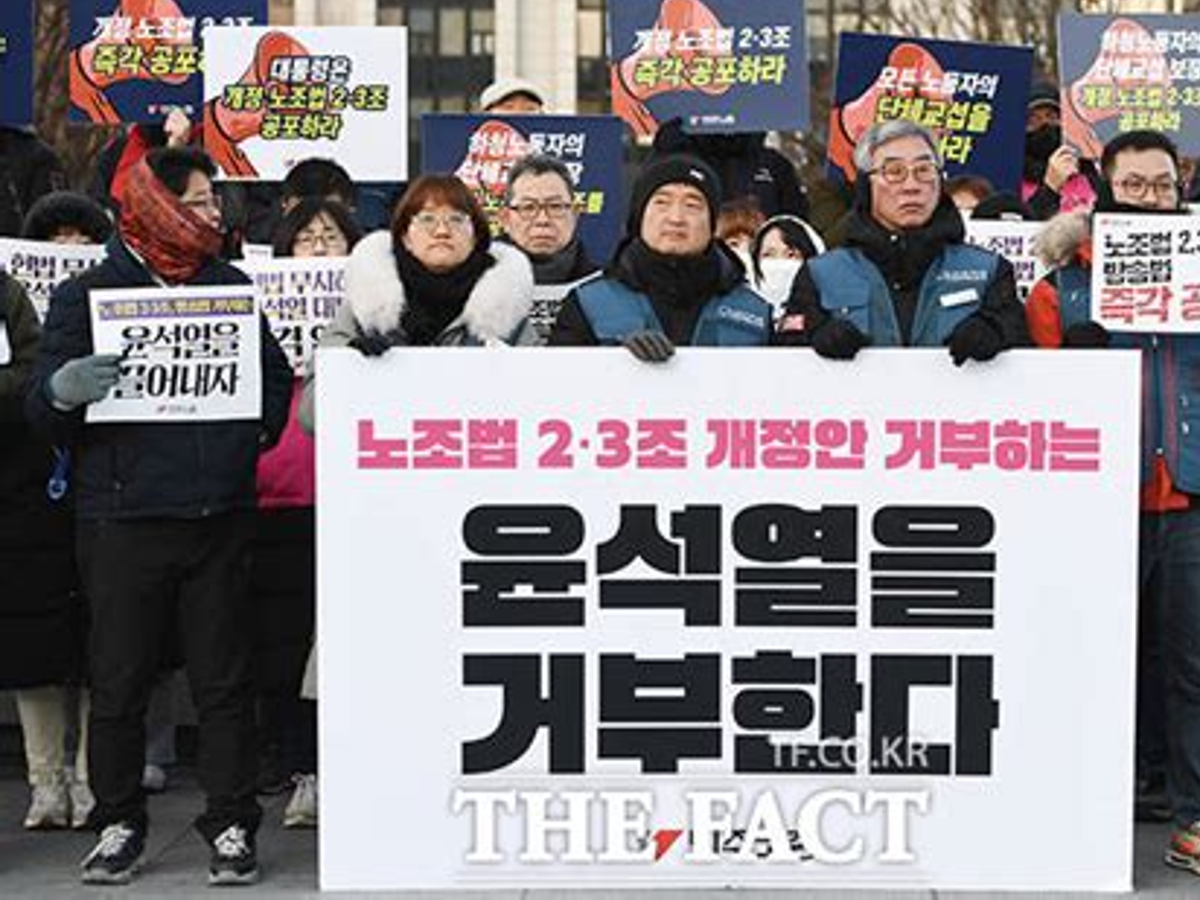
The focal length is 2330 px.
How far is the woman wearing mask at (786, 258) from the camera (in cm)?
874.2
